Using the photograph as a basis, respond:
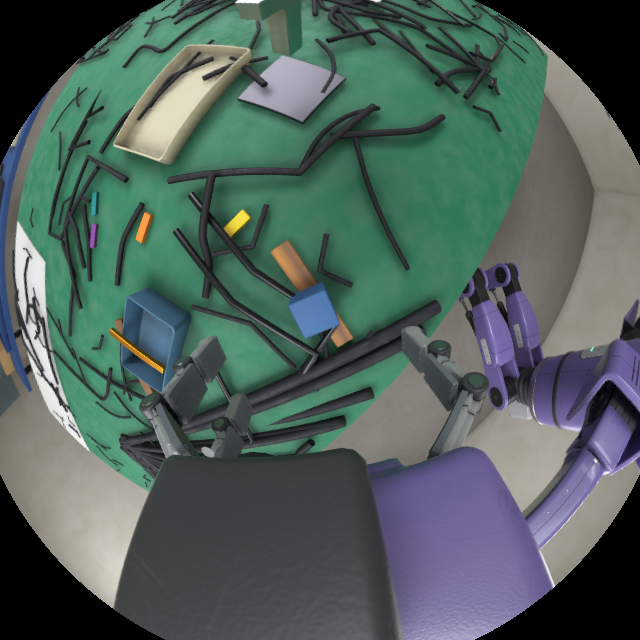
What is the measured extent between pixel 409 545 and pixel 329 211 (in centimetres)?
31.3

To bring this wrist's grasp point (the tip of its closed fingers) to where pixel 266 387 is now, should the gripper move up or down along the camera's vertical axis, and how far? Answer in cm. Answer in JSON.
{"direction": "down", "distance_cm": 8.7}

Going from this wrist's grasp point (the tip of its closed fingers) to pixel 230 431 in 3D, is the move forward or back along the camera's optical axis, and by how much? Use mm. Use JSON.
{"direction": "back", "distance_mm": 29}

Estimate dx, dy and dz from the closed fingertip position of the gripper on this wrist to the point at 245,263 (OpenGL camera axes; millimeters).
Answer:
(-96, 104, -115)

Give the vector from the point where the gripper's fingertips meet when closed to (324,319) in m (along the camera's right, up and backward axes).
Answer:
(0.008, 0.030, -0.116)

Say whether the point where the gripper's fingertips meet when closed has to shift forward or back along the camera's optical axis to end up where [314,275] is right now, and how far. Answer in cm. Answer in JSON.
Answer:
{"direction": "forward", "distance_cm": 15.2}

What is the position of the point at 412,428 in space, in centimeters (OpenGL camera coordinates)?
(79.0, -92.7, -155.3)

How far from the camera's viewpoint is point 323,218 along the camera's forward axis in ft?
0.90

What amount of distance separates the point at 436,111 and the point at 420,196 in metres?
0.18

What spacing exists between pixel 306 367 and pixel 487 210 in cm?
42.6

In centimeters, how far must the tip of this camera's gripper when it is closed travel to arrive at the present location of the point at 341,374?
20.2

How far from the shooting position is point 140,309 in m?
0.29

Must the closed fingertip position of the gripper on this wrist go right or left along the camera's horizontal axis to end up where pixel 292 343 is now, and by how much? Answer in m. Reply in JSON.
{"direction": "left", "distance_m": 0.038}

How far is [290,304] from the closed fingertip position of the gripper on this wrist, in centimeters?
12.3

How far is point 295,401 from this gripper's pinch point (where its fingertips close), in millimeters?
275

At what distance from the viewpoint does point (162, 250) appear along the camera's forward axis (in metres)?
0.27

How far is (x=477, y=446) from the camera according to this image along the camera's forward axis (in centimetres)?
155.2

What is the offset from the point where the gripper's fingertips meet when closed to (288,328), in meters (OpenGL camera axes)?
(-0.047, 0.016, -0.181)

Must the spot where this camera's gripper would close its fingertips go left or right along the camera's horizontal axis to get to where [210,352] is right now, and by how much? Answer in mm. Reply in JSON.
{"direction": "left", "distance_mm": 69}

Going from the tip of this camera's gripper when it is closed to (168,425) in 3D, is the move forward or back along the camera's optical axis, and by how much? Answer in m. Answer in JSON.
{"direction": "back", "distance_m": 0.091}
